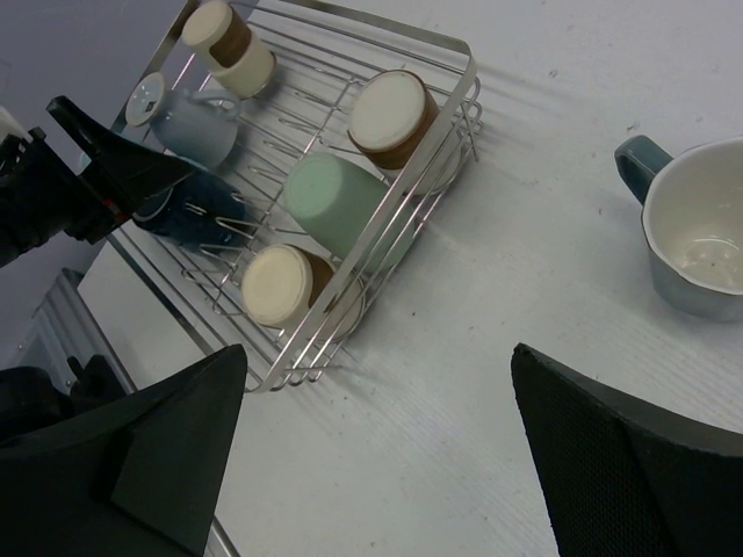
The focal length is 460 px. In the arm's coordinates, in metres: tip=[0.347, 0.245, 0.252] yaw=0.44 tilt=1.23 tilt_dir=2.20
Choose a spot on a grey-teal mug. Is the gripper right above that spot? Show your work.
Grey-teal mug: at (690, 194)
Spot straight below the gripper: (525, 391)
Offset right in the image ≈ 0.118 m
Offset up in the image ≈ 0.098 m
Image right, in the arm's axes = (cos(yaw), sin(yaw)) = (cos(0.44), sin(0.44)) = (0.905, 0.426)
Image up, in the arm's axes = (-sin(yaw), cos(yaw)) = (-0.426, 0.905)
Move = offset right × image right + offset up × image up = 0.118 × (0.905, 0.426) + 0.098 × (-0.426, 0.905) = (0.065, 0.139) m
Target = tip + move = (0.347, 0.245) + (0.065, 0.139) = (0.412, 0.384) m
Distance to move = √(0.065² + 0.139²) = 0.153 m
Lined up (within 0.02 m)? 0.153 ≥ 0.02, so no
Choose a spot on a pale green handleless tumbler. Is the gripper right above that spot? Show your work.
Pale green handleless tumbler: at (331, 196)
Spot straight below the gripper: (525, 391)
Offset right in the image ≈ -0.092 m
Offset up in the image ≈ 0.126 m
Image right, in the arm's axes = (cos(yaw), sin(yaw)) = (cos(0.44), sin(0.44)) = (0.905, 0.426)
Image up, in the arm's axes = (-sin(yaw), cos(yaw)) = (-0.426, 0.905)
Move = offset right × image right + offset up × image up = -0.092 × (0.905, 0.426) + 0.126 × (-0.426, 0.905) = (-0.137, 0.075) m
Target = tip + move = (0.347, 0.245) + (-0.137, 0.075) = (0.210, 0.320) m
Distance to move = √((-0.137)² + 0.075²) = 0.156 m
Lined up (within 0.02 m)? 0.156 ≥ 0.02, so no
